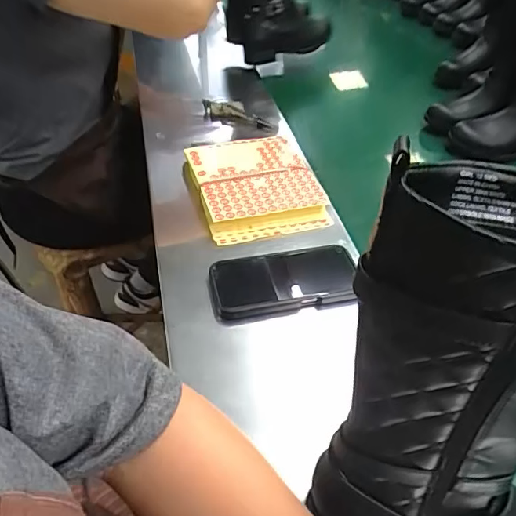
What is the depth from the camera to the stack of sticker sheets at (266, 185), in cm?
67.4
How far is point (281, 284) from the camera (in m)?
0.541
